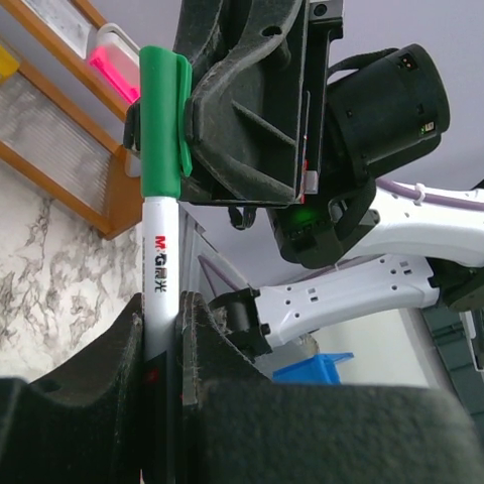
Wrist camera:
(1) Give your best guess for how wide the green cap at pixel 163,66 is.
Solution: 0.012 m
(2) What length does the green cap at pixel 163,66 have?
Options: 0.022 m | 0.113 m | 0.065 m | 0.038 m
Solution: 0.038 m
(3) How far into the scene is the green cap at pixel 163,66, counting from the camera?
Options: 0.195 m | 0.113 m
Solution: 0.113 m
